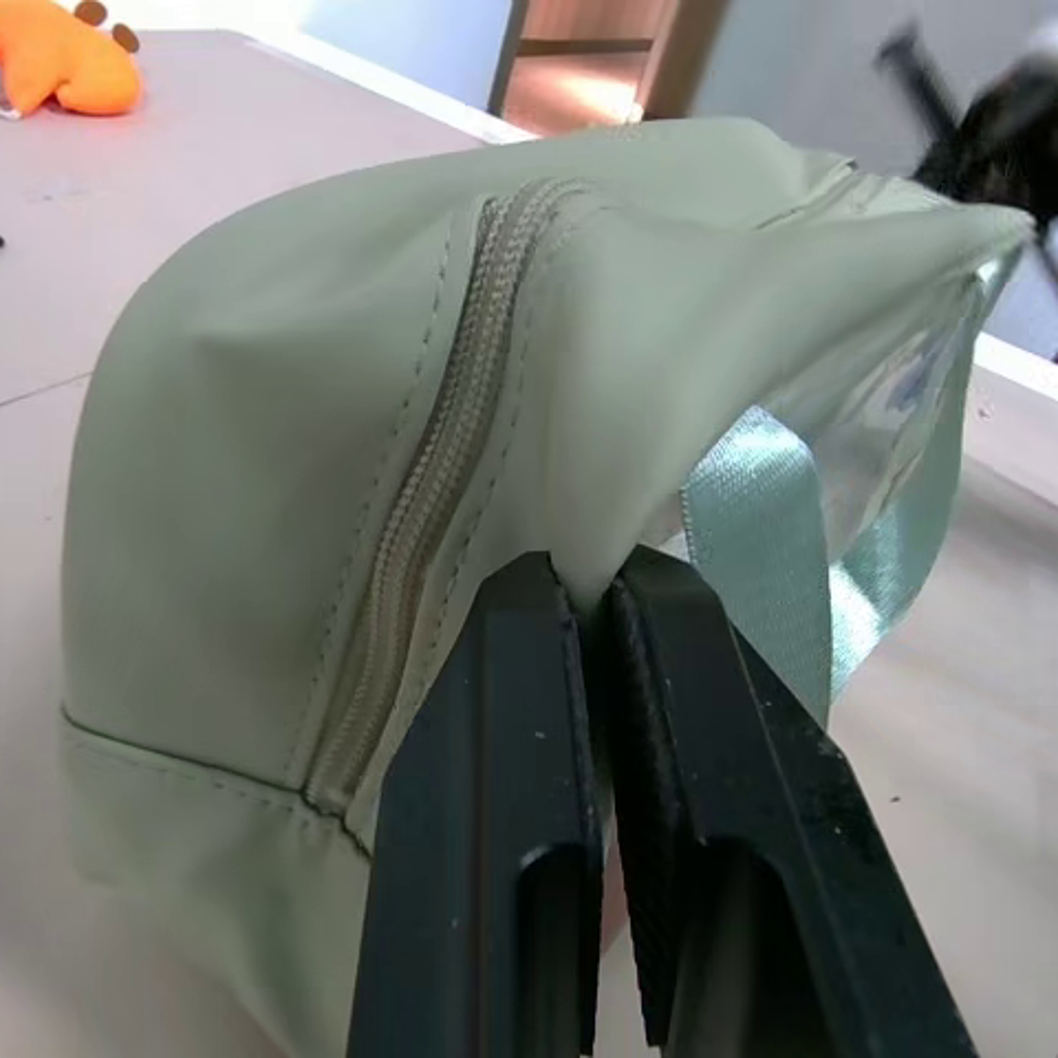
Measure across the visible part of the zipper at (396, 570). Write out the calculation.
Real span ≈ 8.8 cm
Edges: (314, 798), (538, 181)
Apparent span = √((538 - 314)² + (798 - 181)²) = 656 px
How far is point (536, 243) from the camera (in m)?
0.103
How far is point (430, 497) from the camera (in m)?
0.109
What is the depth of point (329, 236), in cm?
11.6
